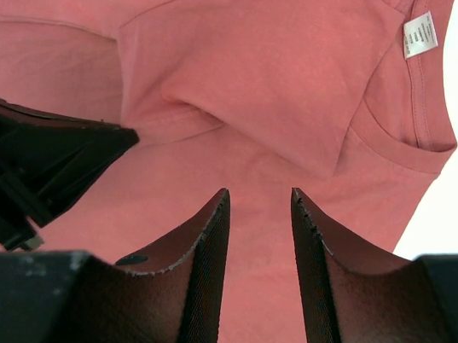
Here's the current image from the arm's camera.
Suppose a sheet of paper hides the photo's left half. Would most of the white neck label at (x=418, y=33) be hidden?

No

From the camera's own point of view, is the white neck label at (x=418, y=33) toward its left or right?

Right

